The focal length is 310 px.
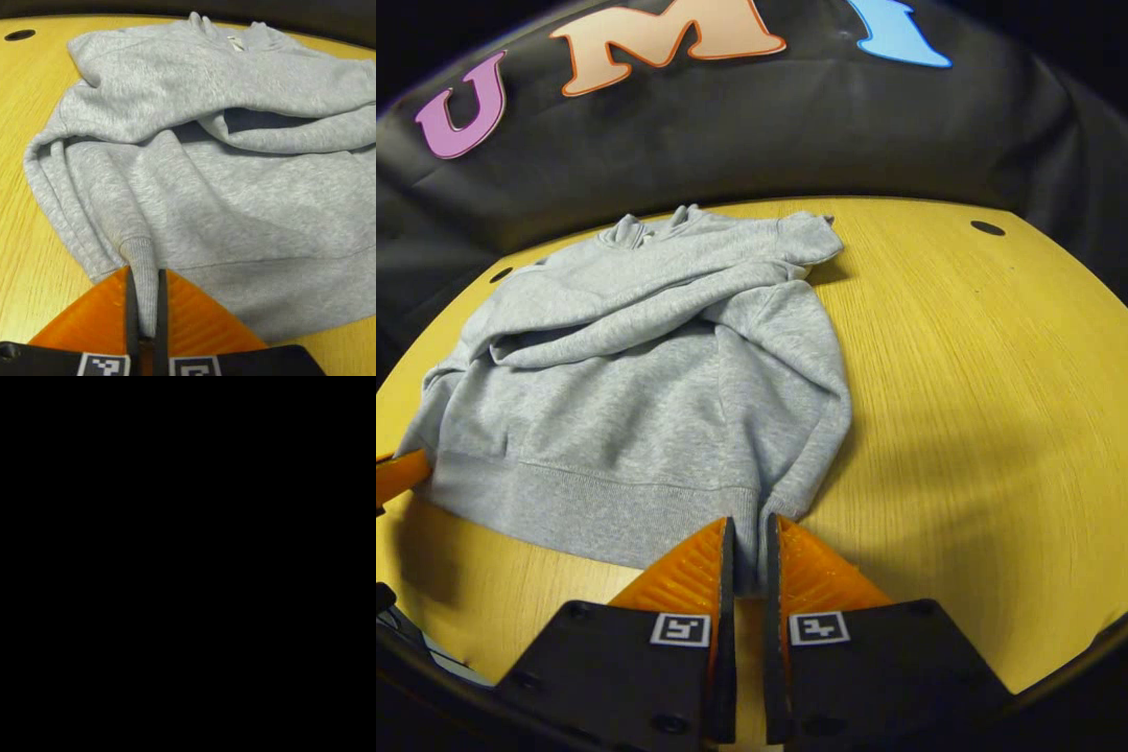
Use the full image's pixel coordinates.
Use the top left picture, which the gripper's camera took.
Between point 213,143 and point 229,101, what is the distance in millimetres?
39

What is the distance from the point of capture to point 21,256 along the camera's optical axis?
0.498 feet

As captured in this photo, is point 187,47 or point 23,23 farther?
point 23,23

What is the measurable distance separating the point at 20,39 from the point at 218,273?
46.1cm

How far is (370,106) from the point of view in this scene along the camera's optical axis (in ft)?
0.842

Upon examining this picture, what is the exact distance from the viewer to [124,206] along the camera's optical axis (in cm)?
16.4

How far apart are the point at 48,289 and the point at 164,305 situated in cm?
7.2

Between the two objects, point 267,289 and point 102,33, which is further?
point 102,33

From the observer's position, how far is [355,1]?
41.8cm

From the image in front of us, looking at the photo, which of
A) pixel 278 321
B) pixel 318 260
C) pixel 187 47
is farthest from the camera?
pixel 187 47

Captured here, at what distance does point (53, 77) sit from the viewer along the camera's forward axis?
0.932ft

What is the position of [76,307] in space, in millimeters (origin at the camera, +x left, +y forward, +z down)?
(42, 105, 56)

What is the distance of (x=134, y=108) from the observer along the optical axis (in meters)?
0.212

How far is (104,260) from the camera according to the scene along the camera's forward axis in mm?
152

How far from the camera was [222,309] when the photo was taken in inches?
4.53

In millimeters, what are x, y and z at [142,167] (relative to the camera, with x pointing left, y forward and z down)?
(30, 195, -15)

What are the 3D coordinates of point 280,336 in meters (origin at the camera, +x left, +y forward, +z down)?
(-0.050, 0.134, 0.088)

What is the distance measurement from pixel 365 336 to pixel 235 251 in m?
0.108

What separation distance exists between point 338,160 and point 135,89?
173mm

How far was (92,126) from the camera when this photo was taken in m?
0.206

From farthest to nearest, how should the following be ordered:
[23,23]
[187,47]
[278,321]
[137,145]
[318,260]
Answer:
[23,23]
[187,47]
[137,145]
[318,260]
[278,321]

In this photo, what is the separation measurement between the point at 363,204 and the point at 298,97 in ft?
0.387

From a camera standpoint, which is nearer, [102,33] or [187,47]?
[187,47]
